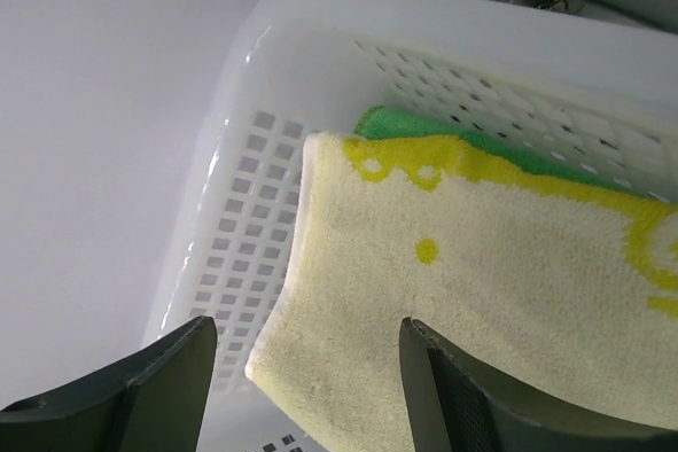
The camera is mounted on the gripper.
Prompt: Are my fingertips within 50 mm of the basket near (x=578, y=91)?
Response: nope

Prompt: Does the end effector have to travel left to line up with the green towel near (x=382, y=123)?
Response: nope

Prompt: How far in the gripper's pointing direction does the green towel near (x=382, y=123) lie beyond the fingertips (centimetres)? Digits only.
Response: 8.2

